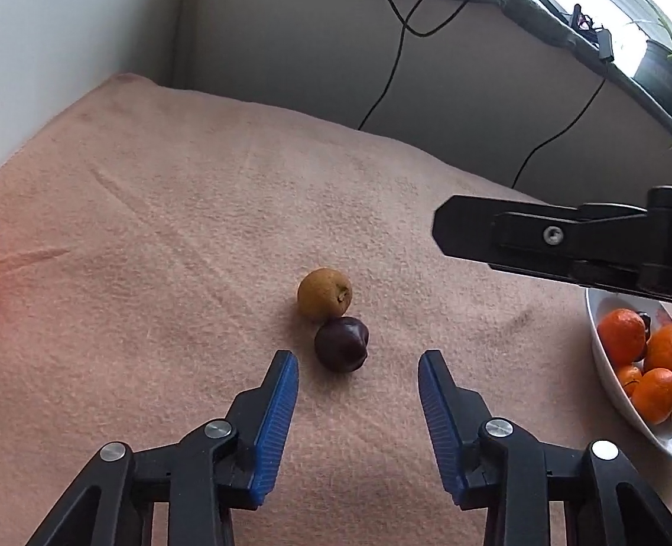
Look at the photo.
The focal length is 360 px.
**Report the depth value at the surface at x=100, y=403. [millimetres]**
113 mm.

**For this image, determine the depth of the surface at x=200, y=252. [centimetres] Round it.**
17 cm.

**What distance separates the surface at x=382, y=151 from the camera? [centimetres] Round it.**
29 cm.

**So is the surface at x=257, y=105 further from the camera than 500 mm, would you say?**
No.

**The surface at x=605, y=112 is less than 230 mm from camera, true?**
No.

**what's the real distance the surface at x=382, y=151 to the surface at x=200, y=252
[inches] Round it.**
7 in.

